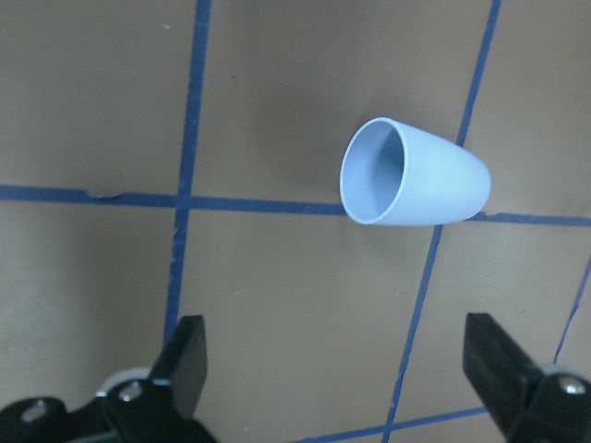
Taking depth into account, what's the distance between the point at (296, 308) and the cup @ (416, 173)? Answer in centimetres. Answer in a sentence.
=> The direct distance between the point at (296, 308) and the cup @ (416, 173) works out to 16.3 cm.
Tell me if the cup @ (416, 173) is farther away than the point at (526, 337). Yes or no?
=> No.
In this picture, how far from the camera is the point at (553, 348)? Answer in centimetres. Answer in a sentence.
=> The camera depth at the point at (553, 348) is 54.0 cm.
